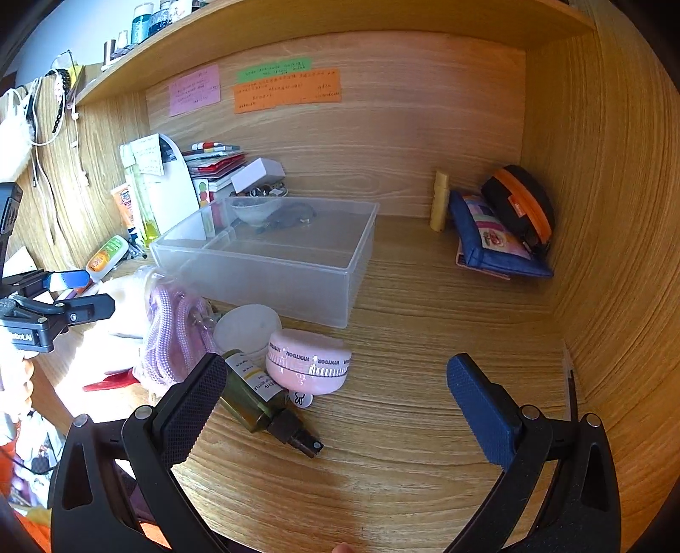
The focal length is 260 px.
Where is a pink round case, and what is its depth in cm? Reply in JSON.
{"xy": [308, 361], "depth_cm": 16.5}
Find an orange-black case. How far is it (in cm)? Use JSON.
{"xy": [523, 204], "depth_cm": 25.5}
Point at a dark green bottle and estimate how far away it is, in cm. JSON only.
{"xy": [259, 395], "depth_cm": 15.4}
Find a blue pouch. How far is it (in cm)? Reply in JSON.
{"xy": [493, 238], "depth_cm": 27.9}
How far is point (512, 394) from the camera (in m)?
0.180
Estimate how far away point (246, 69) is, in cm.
34.4
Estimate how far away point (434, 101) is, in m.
0.331
